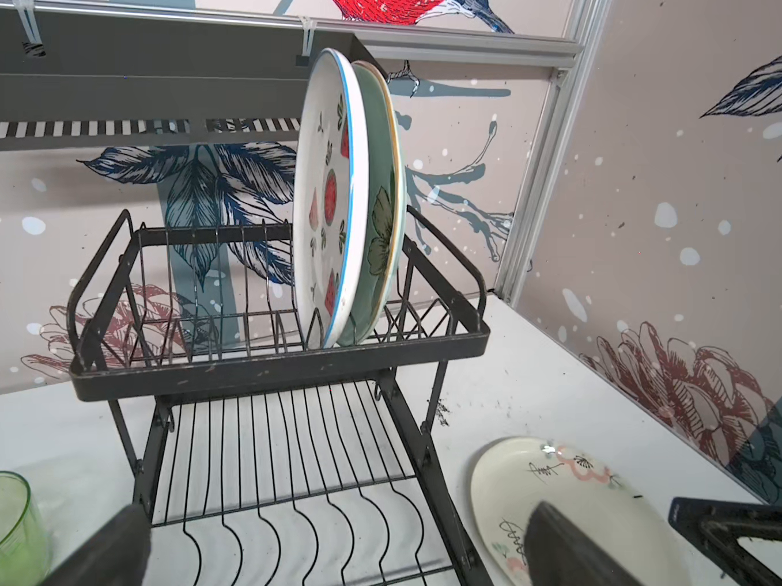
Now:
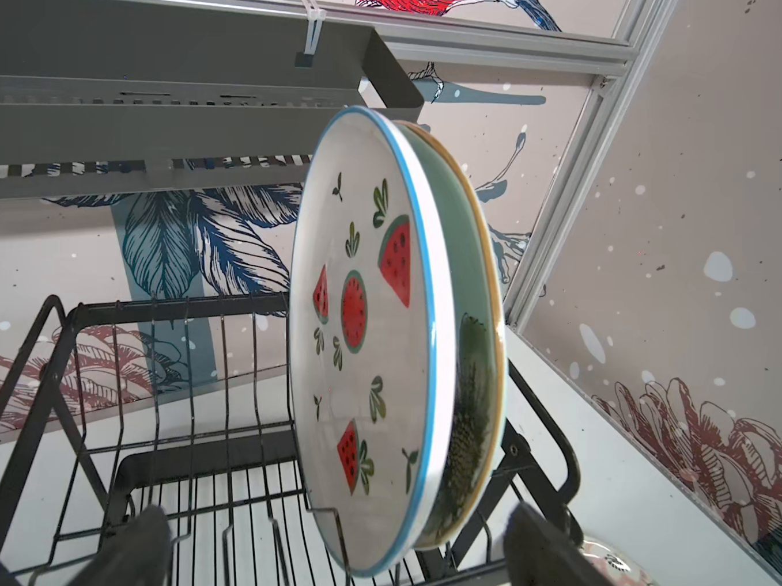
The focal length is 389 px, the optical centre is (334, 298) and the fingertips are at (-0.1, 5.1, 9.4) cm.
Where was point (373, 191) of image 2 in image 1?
[336, 109]
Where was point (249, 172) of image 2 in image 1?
[260, 133]
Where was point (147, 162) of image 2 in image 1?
[188, 123]
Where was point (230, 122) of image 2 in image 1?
[247, 87]
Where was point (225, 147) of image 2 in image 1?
[243, 107]
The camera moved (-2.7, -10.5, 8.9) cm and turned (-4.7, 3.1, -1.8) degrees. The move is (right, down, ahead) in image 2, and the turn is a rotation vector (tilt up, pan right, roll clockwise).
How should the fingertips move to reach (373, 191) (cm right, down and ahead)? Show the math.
Same point in image 1: (336, 109)
Lens distortion: small, but non-square pixels can throw off triangulation
Depth ≈ 18.1 cm
Right of the camera ≈ 1.8 cm
Down from the camera ≈ -4.6 cm
From the fingertips = (right, down, depth) − fingertips = (1.8, -4.6, 18.1) − (-0.1, 5.1, 9.4) = (1.9, -9.7, 8.7) cm
Would the fingertips close on that exact spot? no
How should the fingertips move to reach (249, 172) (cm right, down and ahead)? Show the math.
Same point in image 1: (260, 133)
Lens distortion: small, but non-square pixels can throw off triangulation
Depth ≈ 29.2 cm
Right of the camera ≈ -6.4 cm
Down from the camera ≈ -8.9 cm
From the fingertips = (right, down, depth) − fingertips = (-6.4, -8.9, 29.2) − (-0.1, 5.1, 9.4) = (-6.3, -14.0, 19.8) cm
Would the fingertips close on that exact spot? no
